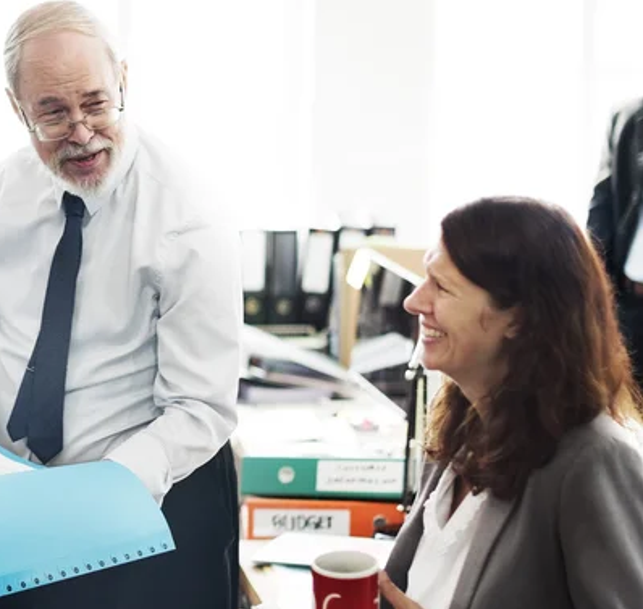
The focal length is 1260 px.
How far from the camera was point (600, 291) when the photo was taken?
4.95 feet

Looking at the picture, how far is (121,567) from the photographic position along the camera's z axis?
1901mm

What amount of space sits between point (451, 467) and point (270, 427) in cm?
147

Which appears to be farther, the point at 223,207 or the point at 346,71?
the point at 346,71

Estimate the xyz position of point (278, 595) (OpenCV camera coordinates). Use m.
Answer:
(-0.07, 0.49, 2.10)

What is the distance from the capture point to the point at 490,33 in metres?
4.93

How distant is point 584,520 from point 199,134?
11.8ft

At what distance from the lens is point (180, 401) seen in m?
1.85

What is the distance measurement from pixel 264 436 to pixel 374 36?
7.00 feet

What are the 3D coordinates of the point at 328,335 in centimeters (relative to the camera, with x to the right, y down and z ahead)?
(2, 10, 397)

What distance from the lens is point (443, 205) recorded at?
4.85 meters

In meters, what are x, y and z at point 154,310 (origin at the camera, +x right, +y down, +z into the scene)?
(-0.25, 0.01, 1.90)

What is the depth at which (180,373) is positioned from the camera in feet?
6.05

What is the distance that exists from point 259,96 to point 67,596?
3189 millimetres

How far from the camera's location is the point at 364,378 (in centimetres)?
338

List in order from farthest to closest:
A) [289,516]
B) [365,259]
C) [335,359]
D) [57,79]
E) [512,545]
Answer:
[335,359]
[365,259]
[289,516]
[57,79]
[512,545]

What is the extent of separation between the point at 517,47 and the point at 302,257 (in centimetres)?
157

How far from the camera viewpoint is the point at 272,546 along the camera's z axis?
2.32 meters

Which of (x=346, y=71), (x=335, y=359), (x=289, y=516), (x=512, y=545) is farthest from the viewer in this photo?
(x=346, y=71)

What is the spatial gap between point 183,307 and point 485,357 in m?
0.51

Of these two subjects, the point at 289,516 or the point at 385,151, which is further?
the point at 385,151

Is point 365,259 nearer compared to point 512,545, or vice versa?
point 512,545

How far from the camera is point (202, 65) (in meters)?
4.75
